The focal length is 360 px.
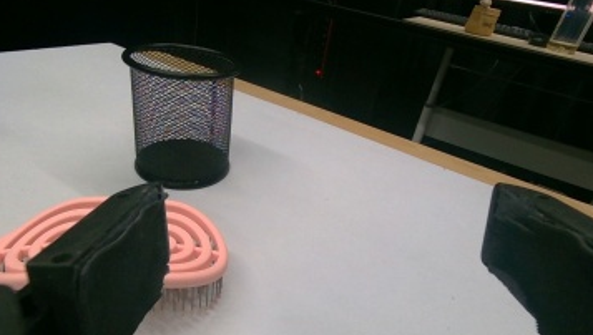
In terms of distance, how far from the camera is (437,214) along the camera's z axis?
32.7cm

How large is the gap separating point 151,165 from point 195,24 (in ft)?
4.310

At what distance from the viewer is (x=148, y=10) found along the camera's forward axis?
1.374 m

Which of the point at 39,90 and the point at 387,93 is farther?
the point at 387,93

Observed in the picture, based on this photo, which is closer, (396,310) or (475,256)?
(396,310)

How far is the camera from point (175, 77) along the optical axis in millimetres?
248

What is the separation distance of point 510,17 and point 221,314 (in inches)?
62.30

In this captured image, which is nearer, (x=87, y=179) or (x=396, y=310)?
(x=396, y=310)

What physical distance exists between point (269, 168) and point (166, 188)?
0.100 m

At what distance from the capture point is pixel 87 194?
27.2cm

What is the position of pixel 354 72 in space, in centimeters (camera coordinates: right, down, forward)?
(30.1, -49.4, 188.3)

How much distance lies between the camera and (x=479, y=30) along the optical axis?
1.133 meters

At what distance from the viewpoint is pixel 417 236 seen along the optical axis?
29.5 centimetres

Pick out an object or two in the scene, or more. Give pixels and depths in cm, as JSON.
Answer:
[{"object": "bottle", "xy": [573, 9], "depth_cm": 104.8}]

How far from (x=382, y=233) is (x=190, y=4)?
1.375 meters

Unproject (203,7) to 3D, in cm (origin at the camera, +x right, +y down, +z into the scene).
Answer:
(-37.0, -63.8, 144.0)

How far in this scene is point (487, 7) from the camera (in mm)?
1105

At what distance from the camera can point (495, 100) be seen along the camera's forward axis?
5.244 feet
